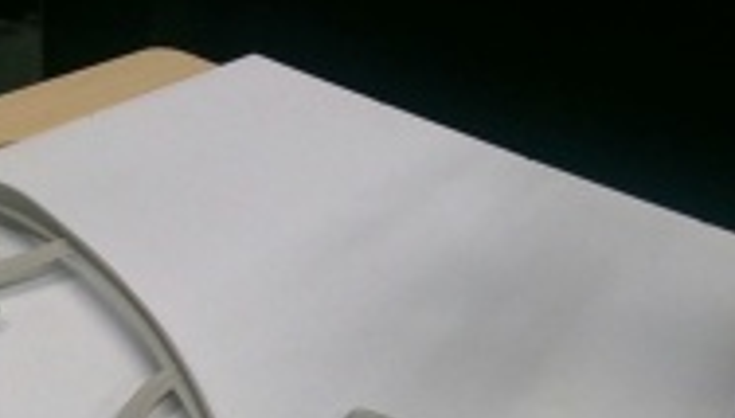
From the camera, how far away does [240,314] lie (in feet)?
1.377

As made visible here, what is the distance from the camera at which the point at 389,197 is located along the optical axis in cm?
56.1

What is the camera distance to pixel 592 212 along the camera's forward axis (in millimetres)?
606

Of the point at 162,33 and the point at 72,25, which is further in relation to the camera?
the point at 72,25

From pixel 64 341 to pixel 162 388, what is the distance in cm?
5.8

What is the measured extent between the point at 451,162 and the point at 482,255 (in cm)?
12.7

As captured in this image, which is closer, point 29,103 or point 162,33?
point 29,103

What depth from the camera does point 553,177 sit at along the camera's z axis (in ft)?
2.116

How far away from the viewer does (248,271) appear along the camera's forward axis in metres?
0.453

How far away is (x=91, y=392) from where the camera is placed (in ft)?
1.150

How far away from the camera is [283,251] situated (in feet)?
1.569

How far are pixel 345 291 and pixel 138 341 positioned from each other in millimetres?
120

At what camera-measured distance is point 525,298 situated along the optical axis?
49.1 centimetres

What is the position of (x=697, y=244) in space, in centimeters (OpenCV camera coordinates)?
(21.6, 2.3, 59.7)

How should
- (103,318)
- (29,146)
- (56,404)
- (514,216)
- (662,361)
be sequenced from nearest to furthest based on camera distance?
(56,404) → (103,318) → (662,361) → (29,146) → (514,216)

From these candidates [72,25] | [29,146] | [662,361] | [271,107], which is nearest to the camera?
[662,361]

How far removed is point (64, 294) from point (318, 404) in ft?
0.446

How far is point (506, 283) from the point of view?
500 millimetres

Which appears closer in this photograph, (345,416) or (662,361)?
(345,416)

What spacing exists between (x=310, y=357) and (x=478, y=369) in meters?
0.084

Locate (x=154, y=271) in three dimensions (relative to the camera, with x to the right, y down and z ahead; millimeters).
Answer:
(-112, 33, 434)

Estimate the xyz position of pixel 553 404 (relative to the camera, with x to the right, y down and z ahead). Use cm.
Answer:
(8.6, 9.3, 41.6)

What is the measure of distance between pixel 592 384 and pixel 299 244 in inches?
6.74
